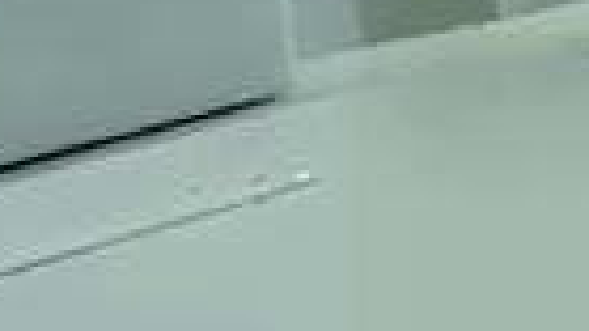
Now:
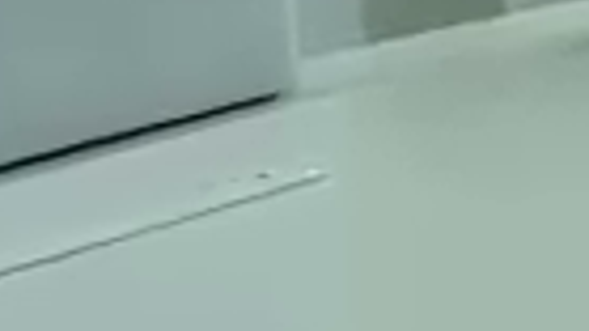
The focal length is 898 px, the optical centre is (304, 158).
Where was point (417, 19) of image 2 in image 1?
[412, 22]
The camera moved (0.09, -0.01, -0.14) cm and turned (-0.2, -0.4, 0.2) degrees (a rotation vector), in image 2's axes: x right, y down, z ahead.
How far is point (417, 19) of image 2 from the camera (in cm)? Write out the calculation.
Same point in image 1: (412, 22)
Lens distortion: small
With the camera's turn undone = (412, 22) rotated by (0.2, 0.4, -0.2) degrees = (418, 18)
Parallax in x = 418 - 417 = 1 px, too small to triangulate
Depth ≈ 419.0 cm
